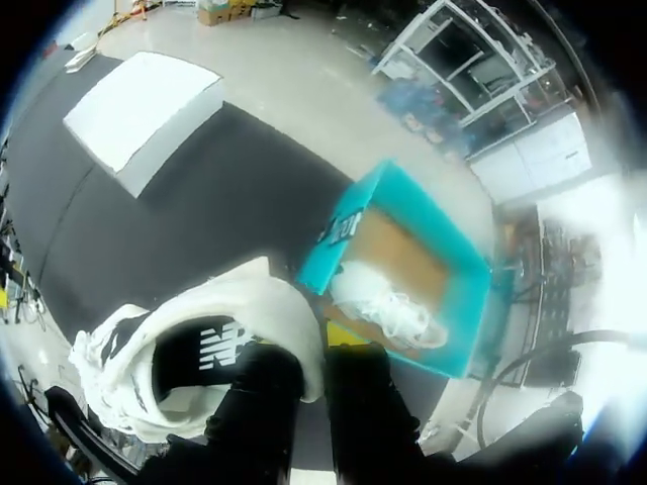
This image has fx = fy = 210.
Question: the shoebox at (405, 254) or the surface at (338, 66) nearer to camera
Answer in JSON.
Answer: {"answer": "shoebox at (405, 254)"}

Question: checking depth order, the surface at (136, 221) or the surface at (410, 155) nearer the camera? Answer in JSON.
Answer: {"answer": "surface at (136, 221)"}

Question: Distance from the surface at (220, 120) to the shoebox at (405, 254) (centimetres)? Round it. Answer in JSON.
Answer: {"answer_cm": 55}

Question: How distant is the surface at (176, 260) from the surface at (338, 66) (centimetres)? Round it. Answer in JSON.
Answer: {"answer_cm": 247}

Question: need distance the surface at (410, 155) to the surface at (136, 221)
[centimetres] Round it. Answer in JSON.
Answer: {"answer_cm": 209}

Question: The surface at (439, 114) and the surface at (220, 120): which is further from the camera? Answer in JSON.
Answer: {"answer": "surface at (439, 114)"}

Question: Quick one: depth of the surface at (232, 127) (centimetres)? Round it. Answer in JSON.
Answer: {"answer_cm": 41}

